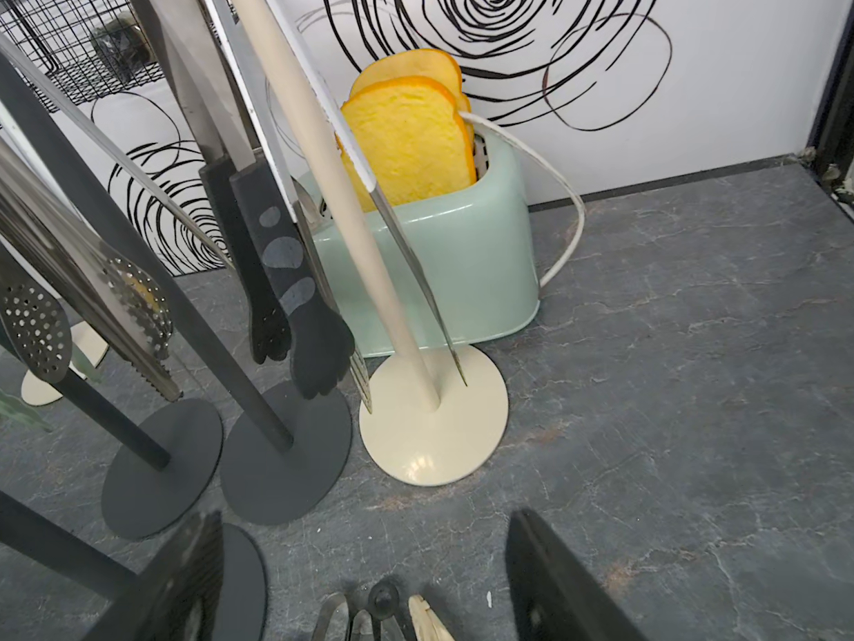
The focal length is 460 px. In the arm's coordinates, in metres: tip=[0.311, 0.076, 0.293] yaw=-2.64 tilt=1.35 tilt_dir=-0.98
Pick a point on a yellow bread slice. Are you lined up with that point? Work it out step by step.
Yellow bread slice: pixel (411, 133)
Where the gripper would land if lowered straight down: below the picture
Gap right in the picture ~ 0.010 m
Gap up in the picture ~ 0.306 m
Picture right, in the arm's axes = (cos(yaw), sin(yaw)) = (cos(-2.64), sin(-2.64)) = (-0.877, -0.481)
Picture up, in the arm's axes = (-sin(yaw), cos(yaw)) = (0.481, -0.877)
Move = gap right * picture right + gap up * picture up = 0.010 * (-0.877, -0.481) + 0.306 * (0.481, -0.877) = (0.138, -0.273) m
Target = tip + move = (0.311, 0.076) + (0.138, -0.273) = (0.449, -0.197) m
Length of the move = sqrt(0.138**2 + (-0.273)**2) = 0.306 m
Lined up (within 0.02 m)? 0.306 >= 0.02, so no
